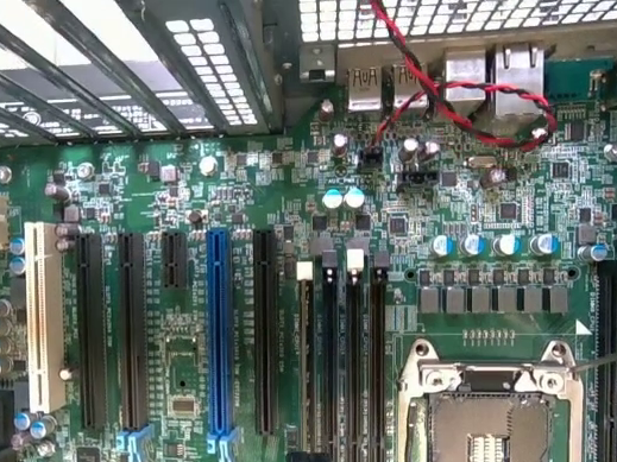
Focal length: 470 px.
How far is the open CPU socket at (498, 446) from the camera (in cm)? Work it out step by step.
True size ≈ 7.7 cm
Opposite edges: (397, 446), (580, 446)
Size in the image = 580 - 397 = 183 px
Distance = focal length · true size / size in the image = 470 · 7.7 / 183 = 19.8 cm
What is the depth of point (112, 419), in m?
0.221
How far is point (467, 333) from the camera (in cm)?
20.2
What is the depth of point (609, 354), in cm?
17.1
